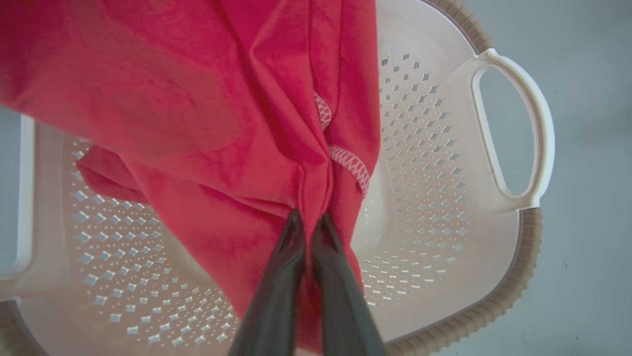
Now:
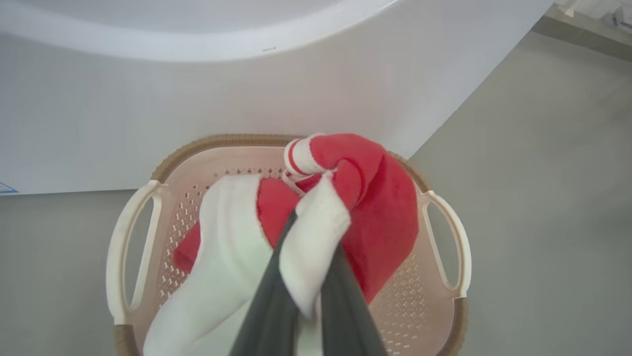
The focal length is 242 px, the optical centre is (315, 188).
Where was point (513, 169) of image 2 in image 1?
[552, 50]
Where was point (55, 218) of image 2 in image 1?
out of view
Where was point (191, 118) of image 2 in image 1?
out of view
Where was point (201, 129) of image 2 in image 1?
out of view
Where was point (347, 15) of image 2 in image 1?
out of view
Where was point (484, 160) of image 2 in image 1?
[520, 36]
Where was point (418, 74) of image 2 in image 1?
out of view
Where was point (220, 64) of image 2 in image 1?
out of view
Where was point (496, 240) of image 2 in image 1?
[528, 136]
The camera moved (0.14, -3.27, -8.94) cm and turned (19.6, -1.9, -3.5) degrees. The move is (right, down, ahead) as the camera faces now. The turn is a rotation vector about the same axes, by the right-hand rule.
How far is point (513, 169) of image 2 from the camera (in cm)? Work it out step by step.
Match in image 1: (552, 50)
Lens distortion: too large to triangulate
Estimated depth ≈ 55.7 cm
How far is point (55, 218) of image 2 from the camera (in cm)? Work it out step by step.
Match in image 1: out of view, so can't triangulate
Estimated depth ≈ 30.2 cm
